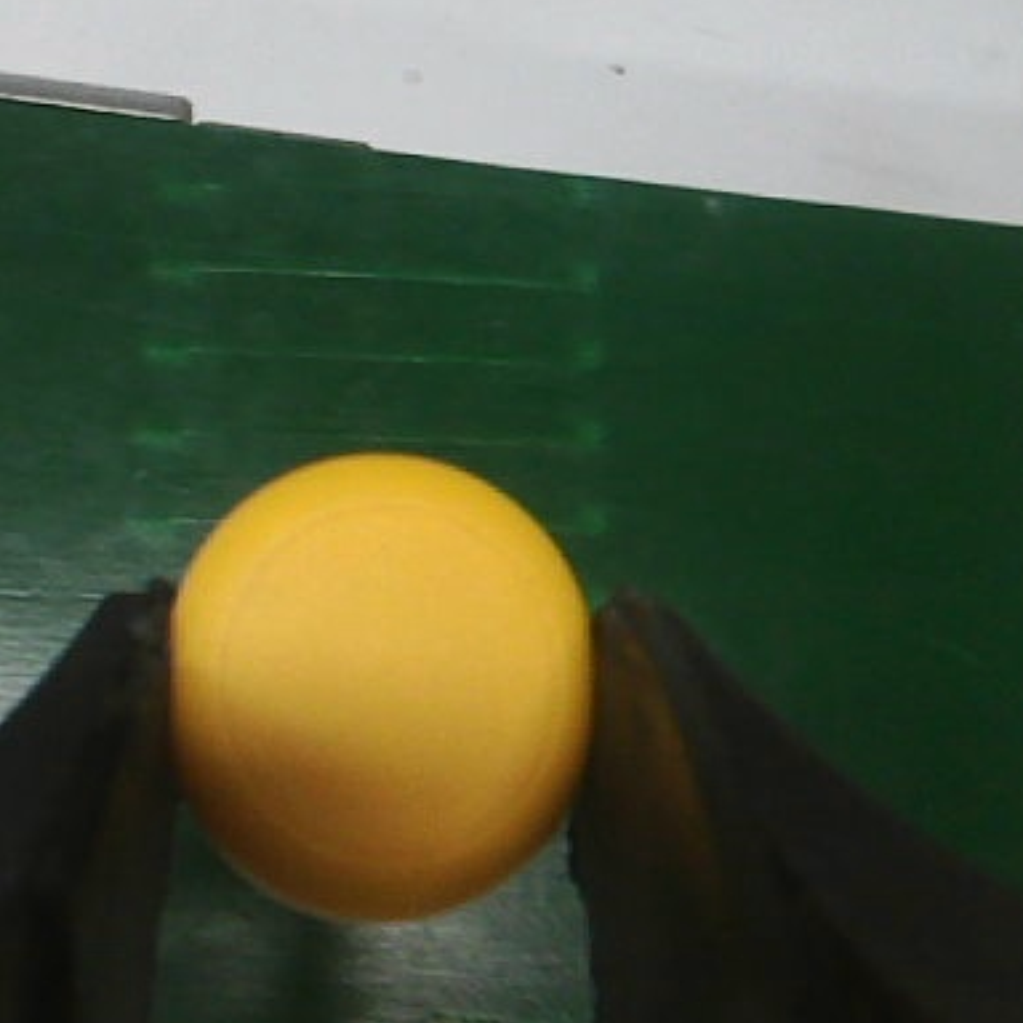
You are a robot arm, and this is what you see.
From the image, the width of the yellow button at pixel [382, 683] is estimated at 0.037 meters.
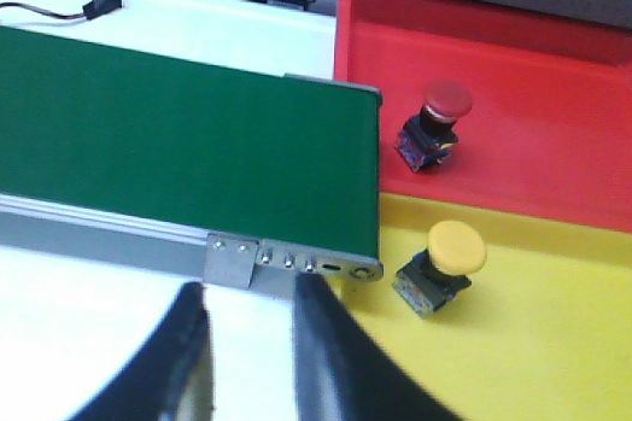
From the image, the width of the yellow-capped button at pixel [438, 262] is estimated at 0.037 meters.
